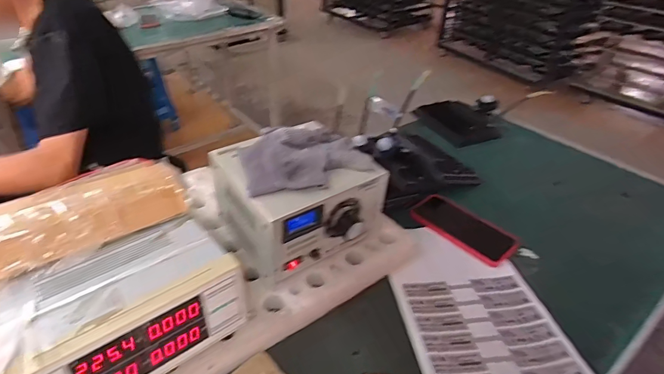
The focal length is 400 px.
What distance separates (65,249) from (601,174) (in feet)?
3.08

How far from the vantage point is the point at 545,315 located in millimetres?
572

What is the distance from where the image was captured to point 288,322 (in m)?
0.52

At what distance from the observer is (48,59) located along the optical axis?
0.73 m

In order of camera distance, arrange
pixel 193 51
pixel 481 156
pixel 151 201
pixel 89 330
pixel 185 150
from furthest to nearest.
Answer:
pixel 193 51 → pixel 185 150 → pixel 481 156 → pixel 151 201 → pixel 89 330

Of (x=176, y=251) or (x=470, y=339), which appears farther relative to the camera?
(x=470, y=339)

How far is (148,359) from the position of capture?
386mm

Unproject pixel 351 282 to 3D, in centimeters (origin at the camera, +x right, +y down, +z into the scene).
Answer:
(2.6, 13.4, 58.6)

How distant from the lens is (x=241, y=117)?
2230 millimetres

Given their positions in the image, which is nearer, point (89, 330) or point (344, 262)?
point (89, 330)

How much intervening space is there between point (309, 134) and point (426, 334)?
308 millimetres

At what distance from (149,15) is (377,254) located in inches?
57.42

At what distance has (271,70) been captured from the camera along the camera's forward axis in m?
1.82

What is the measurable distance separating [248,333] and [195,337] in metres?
0.09

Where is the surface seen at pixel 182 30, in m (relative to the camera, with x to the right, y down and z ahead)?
(-0.625, -0.649, 1.588)

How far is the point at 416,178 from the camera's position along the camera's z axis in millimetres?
775

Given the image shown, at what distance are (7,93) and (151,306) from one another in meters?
1.06

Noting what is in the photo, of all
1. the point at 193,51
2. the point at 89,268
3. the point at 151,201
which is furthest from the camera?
the point at 193,51

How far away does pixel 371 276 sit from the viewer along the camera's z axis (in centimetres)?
60.4

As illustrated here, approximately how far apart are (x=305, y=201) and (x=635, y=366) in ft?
4.43

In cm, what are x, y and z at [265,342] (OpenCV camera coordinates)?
(-8.3, 18.8, 49.9)

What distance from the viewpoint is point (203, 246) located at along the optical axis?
17.42 inches

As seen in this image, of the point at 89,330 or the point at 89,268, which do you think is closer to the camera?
the point at 89,330
